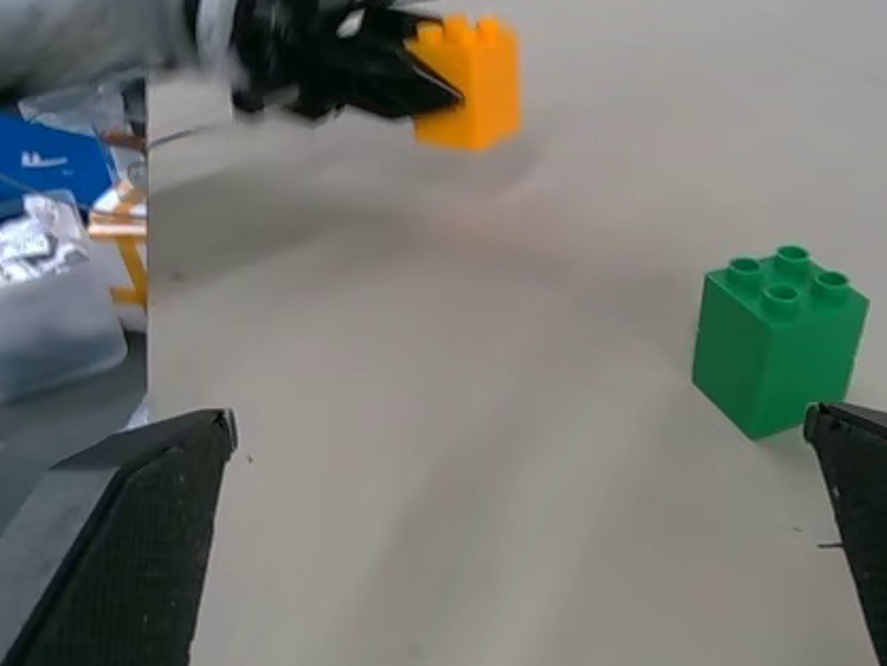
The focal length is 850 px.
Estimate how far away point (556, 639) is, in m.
0.182
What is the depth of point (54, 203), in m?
1.447
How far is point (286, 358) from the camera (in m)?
0.276
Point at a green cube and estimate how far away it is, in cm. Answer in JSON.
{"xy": [779, 341], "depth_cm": 21.6}
